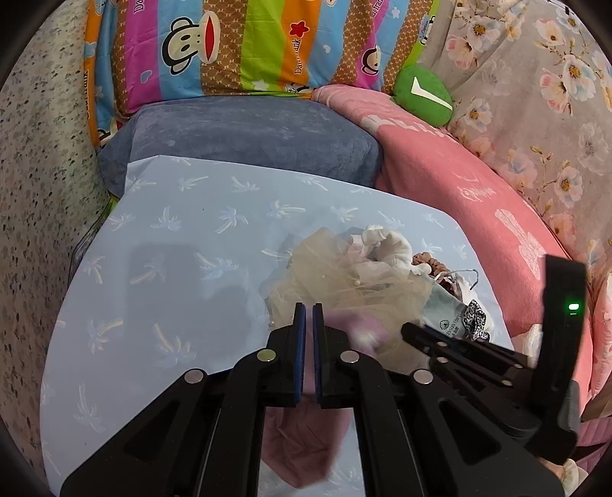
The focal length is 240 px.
Camera distance of the blue-grey cushion at 249,134? Report lengths in cm. Leave out the unit. 48.0
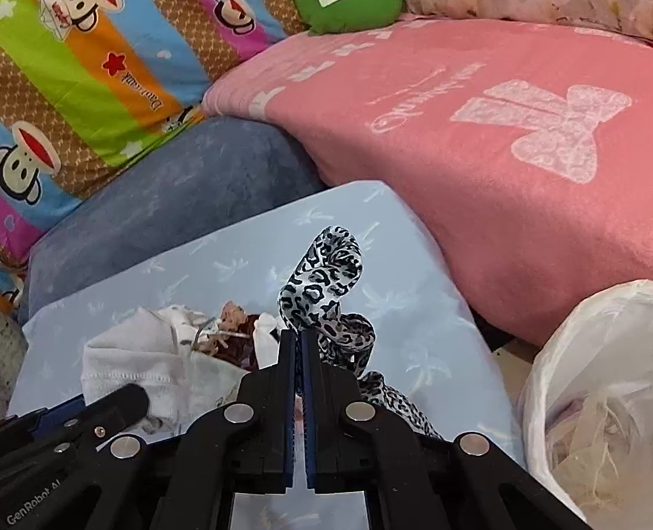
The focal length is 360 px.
Camera distance of the spot at pixel 313,228? Report lengths in cm. Leave out the unit. 44.4
